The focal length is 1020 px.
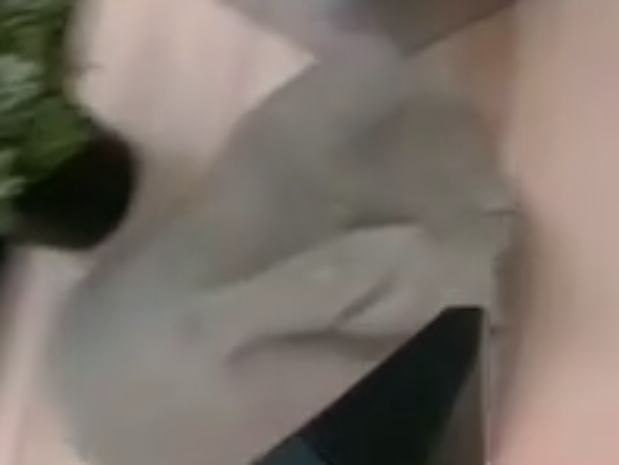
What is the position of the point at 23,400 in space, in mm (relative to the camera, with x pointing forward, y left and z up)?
(524, 131, -79)

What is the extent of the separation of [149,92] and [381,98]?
17.2 cm

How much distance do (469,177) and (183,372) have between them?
0.13 m

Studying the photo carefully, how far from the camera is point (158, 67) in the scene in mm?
545

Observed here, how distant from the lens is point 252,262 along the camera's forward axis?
15.69 inches

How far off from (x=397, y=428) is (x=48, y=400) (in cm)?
45.9

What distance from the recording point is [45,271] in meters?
0.54

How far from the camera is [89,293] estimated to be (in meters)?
0.48

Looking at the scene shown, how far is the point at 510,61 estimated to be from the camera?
0.42 metres

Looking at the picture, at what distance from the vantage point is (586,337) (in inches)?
14.59

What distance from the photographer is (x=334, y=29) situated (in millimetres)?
485

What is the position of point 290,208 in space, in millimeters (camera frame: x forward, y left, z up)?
(409, 5, 9)

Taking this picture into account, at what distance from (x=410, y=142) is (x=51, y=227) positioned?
18.3cm

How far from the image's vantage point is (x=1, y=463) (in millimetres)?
519

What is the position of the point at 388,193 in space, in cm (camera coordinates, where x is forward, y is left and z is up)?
(40.7, -3.2, 1.6)

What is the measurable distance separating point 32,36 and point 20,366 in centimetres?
19.7

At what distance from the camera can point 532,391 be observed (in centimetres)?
37.7
